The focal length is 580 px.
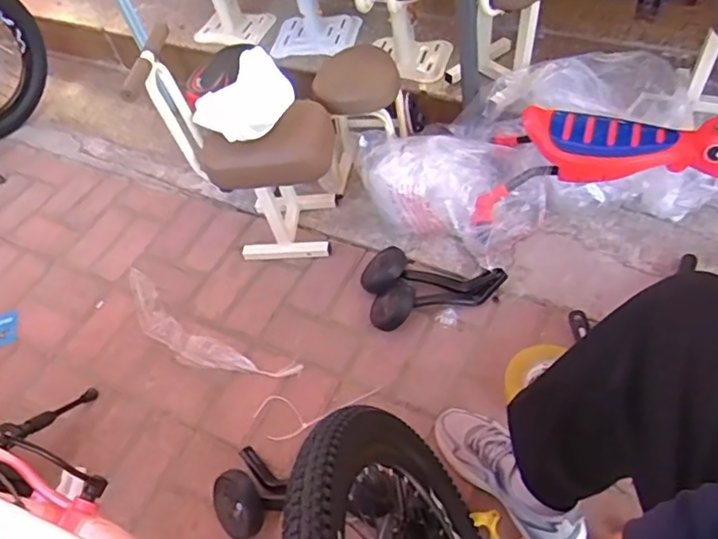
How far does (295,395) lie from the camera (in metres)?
1.093

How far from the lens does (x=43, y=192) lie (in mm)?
1549

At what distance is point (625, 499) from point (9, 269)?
54.80 inches

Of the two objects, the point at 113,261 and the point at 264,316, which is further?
the point at 113,261

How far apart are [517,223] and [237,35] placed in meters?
1.026

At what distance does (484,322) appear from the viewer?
114.2 centimetres

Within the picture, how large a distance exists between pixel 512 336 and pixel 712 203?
1.532 ft

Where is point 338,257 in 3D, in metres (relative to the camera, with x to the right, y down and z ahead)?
(-0.045, -0.028, 1.293)

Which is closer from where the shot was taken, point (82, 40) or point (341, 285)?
point (341, 285)

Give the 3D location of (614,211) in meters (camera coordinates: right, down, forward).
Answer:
(0.536, -0.122, 1.209)

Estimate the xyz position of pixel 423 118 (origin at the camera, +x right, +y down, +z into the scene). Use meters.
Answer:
(0.159, -0.371, 1.419)

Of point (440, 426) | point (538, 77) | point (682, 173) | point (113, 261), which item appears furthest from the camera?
point (113, 261)

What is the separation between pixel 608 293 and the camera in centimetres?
112.1

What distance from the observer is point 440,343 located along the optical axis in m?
1.137

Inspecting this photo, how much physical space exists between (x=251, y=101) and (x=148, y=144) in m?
0.724

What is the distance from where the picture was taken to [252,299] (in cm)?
126.0

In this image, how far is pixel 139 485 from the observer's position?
1.037 metres

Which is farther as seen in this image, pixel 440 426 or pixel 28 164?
pixel 28 164

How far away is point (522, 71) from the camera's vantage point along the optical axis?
1.265 m

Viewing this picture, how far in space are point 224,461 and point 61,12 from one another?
1.619 metres

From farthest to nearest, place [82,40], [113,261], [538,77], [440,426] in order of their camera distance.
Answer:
[82,40]
[113,261]
[538,77]
[440,426]

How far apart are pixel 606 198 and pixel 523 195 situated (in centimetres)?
20.4

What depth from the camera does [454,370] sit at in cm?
110.6
